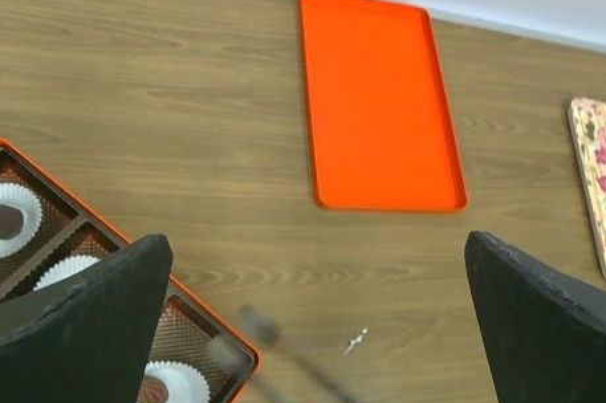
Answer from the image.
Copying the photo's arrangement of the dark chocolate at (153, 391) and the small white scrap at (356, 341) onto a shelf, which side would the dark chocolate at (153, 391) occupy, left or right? left
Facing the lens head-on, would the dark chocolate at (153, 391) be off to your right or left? right
